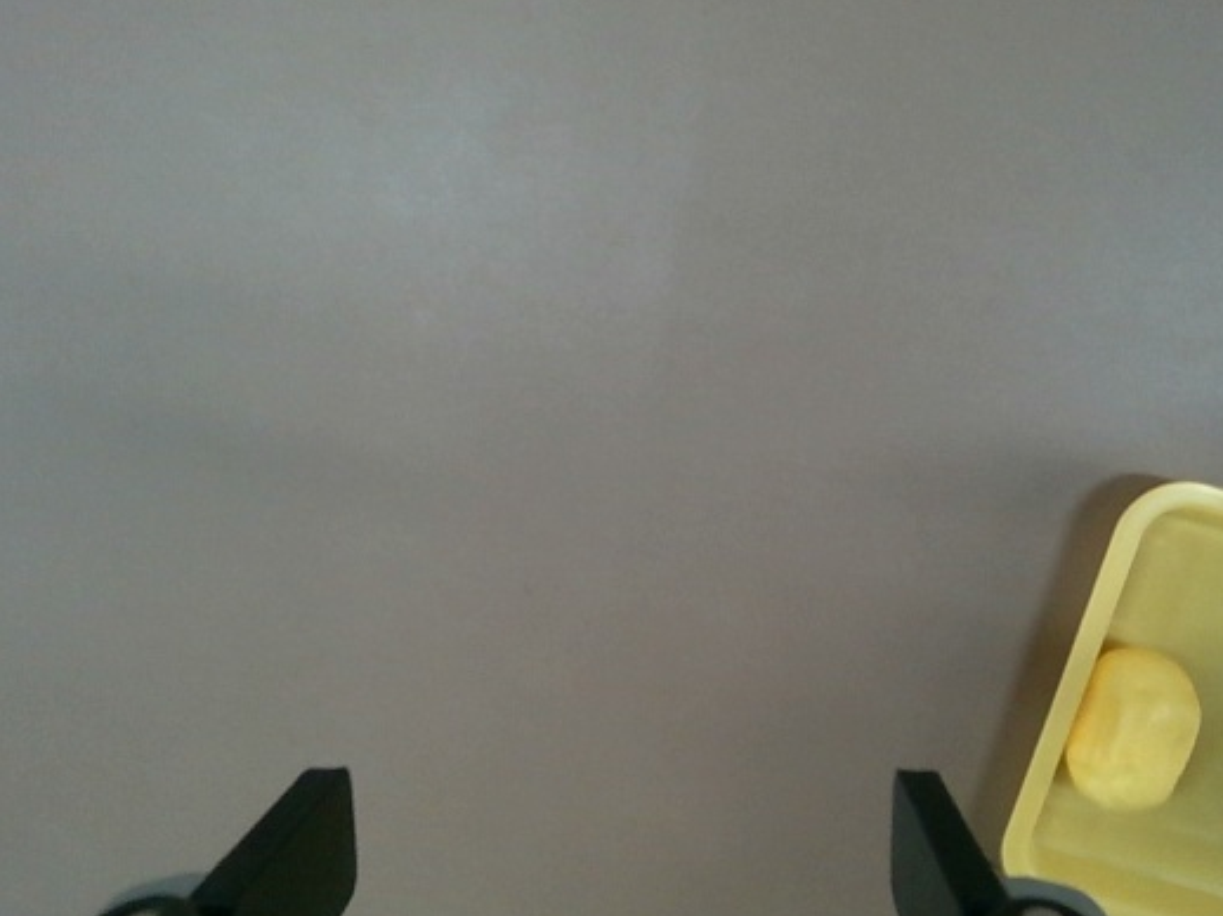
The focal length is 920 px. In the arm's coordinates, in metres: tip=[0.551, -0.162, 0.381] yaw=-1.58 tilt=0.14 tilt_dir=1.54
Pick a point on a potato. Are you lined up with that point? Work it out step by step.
Potato: at (1134, 733)
Going straight down, the gripper lands at: (753, 533)
Offset right in the image ≈ 0.207 m
Offset up in the image ≈ -0.106 m
Image right, in the arm's axes = (cos(yaw), sin(yaw)) = (cos(-1.58), sin(-1.58)) = (-0.009, -1.000)
Image up, in the arm's axes = (-sin(yaw), cos(yaw)) = (1.000, -0.009)
Move = offset right * image right + offset up * image up = 0.207 * (-0.009, -1.000) + (-0.106) * (1.000, -0.009) = (-0.108, -0.206) m
New position = tip + move = (0.551, -0.162) + (-0.108, -0.206) = (0.443, -0.368) m
Length of the move = sqrt((-0.108)^2 + (-0.206)^2) = 0.233 m
Lined up (within 0.02 m)? 0.233 >= 0.02, so no
